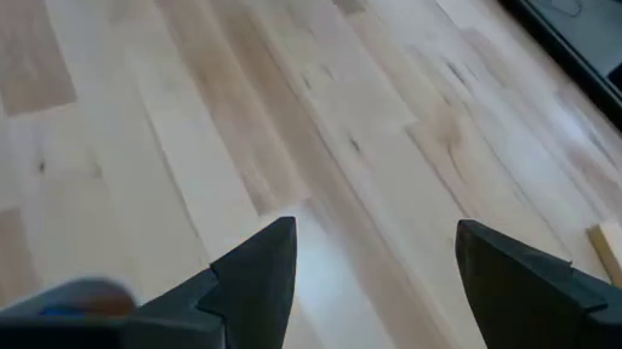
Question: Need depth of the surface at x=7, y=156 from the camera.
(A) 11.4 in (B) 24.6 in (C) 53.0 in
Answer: (A) 11.4 in

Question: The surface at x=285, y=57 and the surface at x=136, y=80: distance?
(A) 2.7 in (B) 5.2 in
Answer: (B) 5.2 in

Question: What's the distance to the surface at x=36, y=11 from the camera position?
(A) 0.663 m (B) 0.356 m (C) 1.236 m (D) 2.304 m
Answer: (B) 0.356 m

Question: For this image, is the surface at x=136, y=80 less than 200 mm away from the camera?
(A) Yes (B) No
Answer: (B) No

